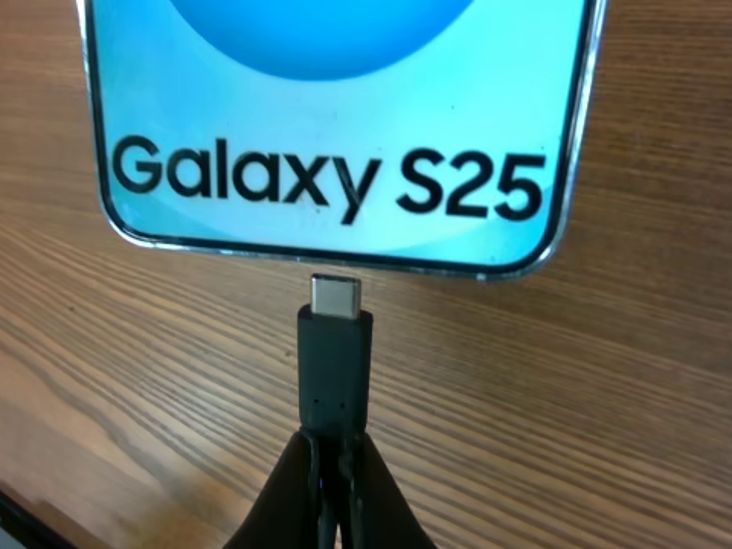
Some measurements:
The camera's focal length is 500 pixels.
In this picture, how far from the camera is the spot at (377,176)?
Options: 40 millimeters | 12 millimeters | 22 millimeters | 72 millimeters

72 millimeters

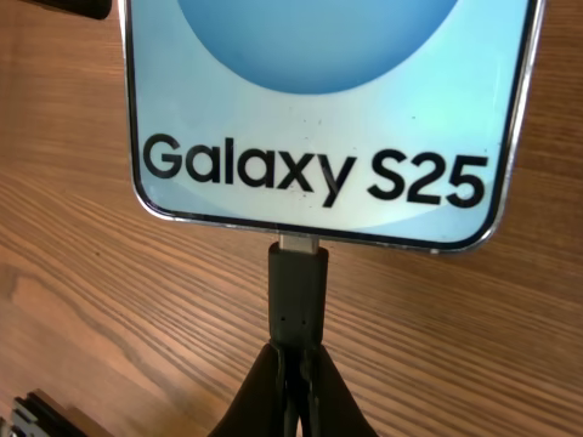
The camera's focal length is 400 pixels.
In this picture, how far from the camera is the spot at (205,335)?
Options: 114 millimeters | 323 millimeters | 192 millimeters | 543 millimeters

323 millimeters

